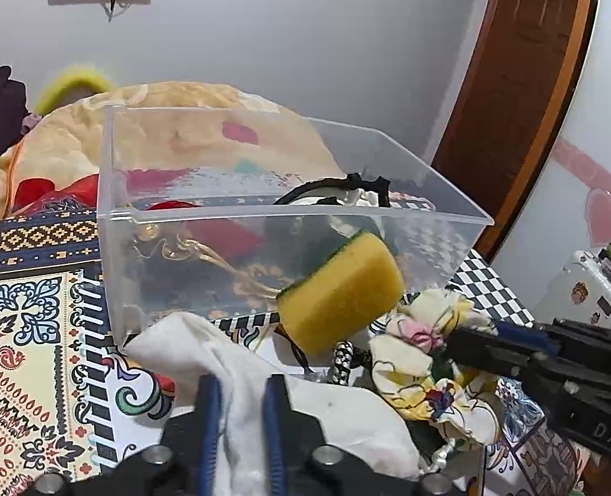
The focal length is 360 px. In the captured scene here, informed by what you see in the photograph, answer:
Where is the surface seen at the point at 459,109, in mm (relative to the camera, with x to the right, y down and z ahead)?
(1064, -954, 2139)

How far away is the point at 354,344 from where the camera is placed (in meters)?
0.17

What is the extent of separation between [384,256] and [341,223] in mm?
26

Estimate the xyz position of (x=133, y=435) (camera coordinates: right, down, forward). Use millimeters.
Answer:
(-72, 79, 124)

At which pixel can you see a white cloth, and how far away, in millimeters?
(350,420), 115 millimeters

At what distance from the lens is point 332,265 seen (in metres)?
0.18

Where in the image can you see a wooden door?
(517, 67)

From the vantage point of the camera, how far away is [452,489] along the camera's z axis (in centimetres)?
6.3

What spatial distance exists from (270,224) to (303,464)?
0.10 metres

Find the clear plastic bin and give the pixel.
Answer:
(140, 235)

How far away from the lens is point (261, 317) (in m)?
0.20

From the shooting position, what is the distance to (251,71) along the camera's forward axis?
1.52 m

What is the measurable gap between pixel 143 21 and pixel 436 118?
1.92 meters

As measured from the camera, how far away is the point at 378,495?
6.2 cm

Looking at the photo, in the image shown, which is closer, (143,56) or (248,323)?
(248,323)

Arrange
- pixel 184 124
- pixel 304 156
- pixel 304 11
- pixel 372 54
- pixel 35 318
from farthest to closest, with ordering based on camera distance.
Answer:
pixel 372 54, pixel 304 11, pixel 304 156, pixel 184 124, pixel 35 318

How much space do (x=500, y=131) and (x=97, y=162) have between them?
2146 mm

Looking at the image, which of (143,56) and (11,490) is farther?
(143,56)

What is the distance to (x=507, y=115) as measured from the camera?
182.4cm

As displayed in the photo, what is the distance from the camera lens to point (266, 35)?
143.9cm
